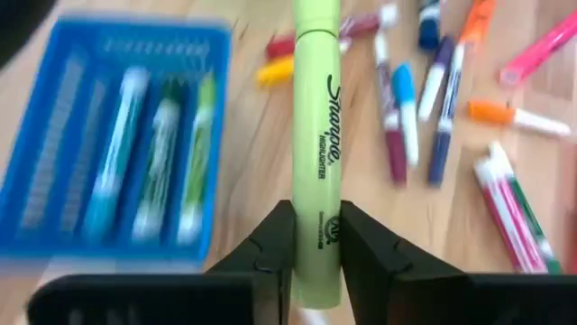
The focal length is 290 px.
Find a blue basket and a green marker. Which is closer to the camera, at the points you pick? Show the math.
Blue basket: at (96, 44), depth ≈ 20.0 cm
Green marker: at (317, 57), depth ≈ 10.1 cm
Depths: 10.1 < 20.0
Answer: green marker
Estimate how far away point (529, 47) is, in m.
0.26
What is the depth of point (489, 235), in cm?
22.1
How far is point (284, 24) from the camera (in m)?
0.26
